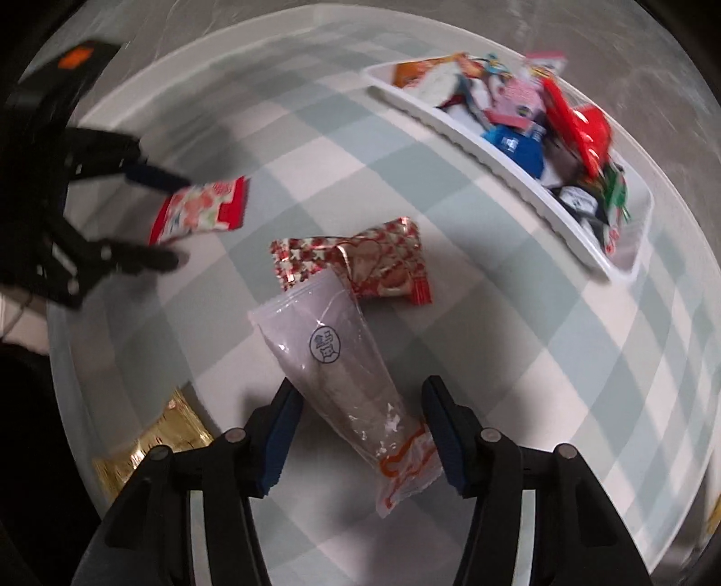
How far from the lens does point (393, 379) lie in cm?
12.5

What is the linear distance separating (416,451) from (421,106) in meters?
0.22

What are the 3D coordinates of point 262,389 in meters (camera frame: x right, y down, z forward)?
(-0.047, 0.038, 0.122)

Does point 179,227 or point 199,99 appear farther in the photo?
point 199,99

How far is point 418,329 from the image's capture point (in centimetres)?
13.2

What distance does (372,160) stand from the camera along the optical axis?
6.72 inches

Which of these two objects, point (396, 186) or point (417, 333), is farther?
point (396, 186)

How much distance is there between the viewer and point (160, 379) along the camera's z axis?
122 mm

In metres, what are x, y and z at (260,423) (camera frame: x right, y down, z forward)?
(-0.034, 0.038, 0.083)

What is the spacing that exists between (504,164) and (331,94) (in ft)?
0.60

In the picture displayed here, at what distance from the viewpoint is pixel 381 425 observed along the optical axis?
10.5 centimetres

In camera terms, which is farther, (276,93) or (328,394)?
(276,93)

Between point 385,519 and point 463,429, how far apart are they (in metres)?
0.07

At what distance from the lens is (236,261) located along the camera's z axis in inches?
5.71

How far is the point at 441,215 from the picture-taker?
0.508 feet

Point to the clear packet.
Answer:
[333, 374]

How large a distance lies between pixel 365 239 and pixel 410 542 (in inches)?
5.94

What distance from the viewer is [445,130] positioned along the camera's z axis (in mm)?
170
